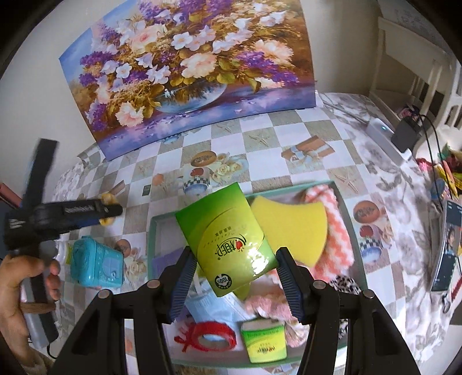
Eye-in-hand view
Moving straight from the camera at a steady speed, which of the flower painting at pixel (158, 69) or the sponge at pixel (296, 227) would be reached sooner? -> The sponge.
Suppose a straight sweep across the picture passes the flower painting at pixel (158, 69) and then the sponge at pixel (296, 227). Does it end on the left or right side? -> Right.
If detections are sorted by top-left-origin y in descending order, which comes first, the green tissue pack at pixel (225, 237) or the flower painting at pixel (158, 69)? -> The green tissue pack.
Swiping on a touchscreen showing this image from the flower painting at pixel (158, 69) straight over to the sponge at pixel (296, 227), would the swipe go right or left? -> Right.
